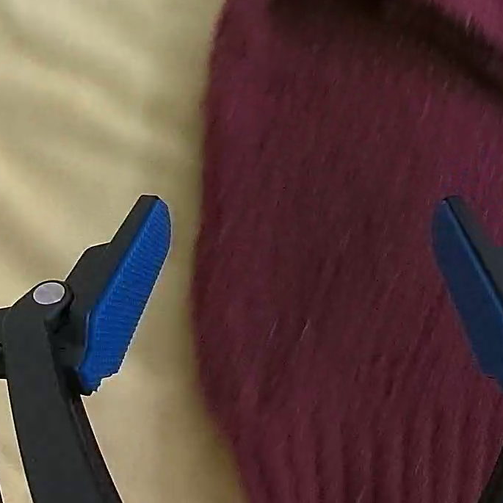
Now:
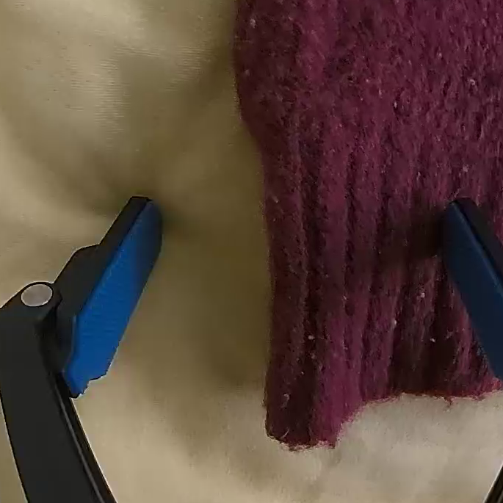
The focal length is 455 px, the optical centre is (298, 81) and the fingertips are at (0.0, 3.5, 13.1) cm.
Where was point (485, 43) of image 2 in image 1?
[387, 337]
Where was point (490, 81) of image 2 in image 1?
[396, 358]
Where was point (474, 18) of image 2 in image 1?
[375, 324]
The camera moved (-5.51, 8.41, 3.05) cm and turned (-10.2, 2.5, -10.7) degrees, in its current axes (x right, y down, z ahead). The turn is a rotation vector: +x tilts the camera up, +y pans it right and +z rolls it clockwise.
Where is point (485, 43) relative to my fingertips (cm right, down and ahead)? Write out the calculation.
Match in image 1: (387, 337)
Lens distortion: too large to triangulate
Depth ≈ 13.7 cm
Right of the camera ≈ 6.0 cm
Down from the camera ≈ -1.2 cm
From the fingertips = (right, down, depth) − fingertips = (6.0, -1.2, 13.7) − (0.0, 3.5, 13.1) = (6.0, -4.7, 0.6) cm
Would the fingertips close on that exact spot? no
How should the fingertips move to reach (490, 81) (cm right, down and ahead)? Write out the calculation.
Match in image 1: (396, 358)
Lens distortion: too large to triangulate
Depth ≈ 13.6 cm
Right of the camera ≈ 6.1 cm
Down from the camera ≈ 0.0 cm
From the fingertips = (right, down, depth) − fingertips = (6.1, 0.0, 13.6) − (0.0, 3.5, 13.1) = (6.1, -3.5, 0.5) cm
Would the fingertips close on that exact spot? no
